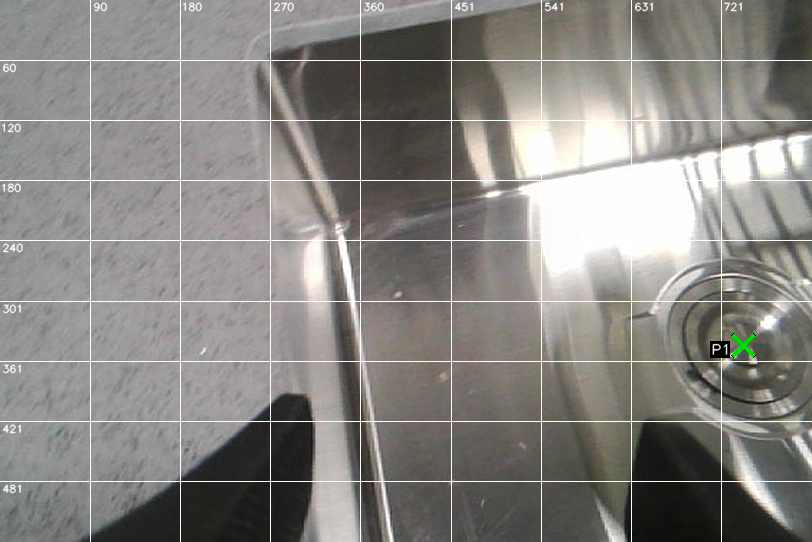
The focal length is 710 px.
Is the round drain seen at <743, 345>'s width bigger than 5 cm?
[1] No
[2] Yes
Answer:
2
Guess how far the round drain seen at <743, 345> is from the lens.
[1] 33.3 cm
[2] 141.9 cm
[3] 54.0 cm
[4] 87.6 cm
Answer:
3
